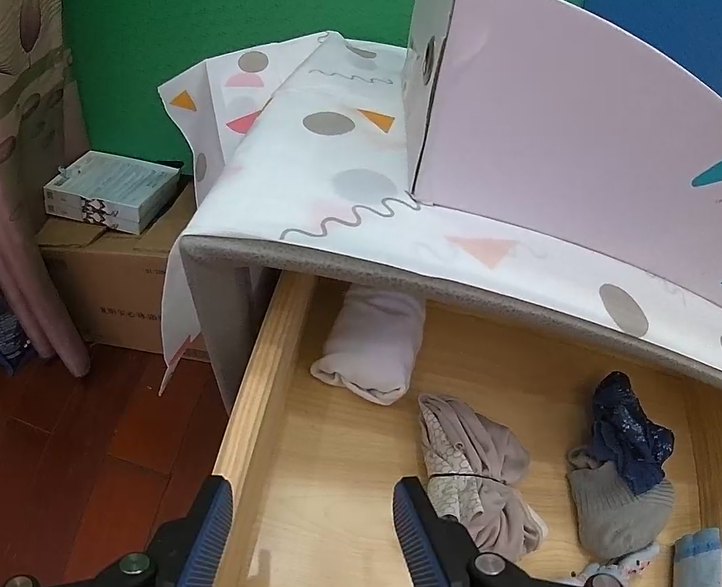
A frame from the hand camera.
Work out whether the pale pink roll near column 374, row 342 or the pink box near column 584, row 149 is the more distant one. -> pale pink roll
Work out whether the point at column 197, row 132 or the open drawer near column 252, row 422 is the more distant one. -> point at column 197, row 132
Work out whether the point at column 285, row 235 or the point at column 400, row 570 is the more distant one. -> point at column 400, row 570
Work out whether the point at column 515, row 537 or the point at column 121, row 519 is the more distant one. -> point at column 121, row 519
Work out whether the point at column 222, row 283 or the point at column 289, row 256 is the more distant one. -> point at column 222, row 283
From the open drawer near column 252, row 422, how far is the pale pink roll near column 374, row 342 (mm)? Number only. -> 98
What's the distance between the pink box near column 584, row 149 and the point at column 400, row 570 (mm)? Number only. -> 241
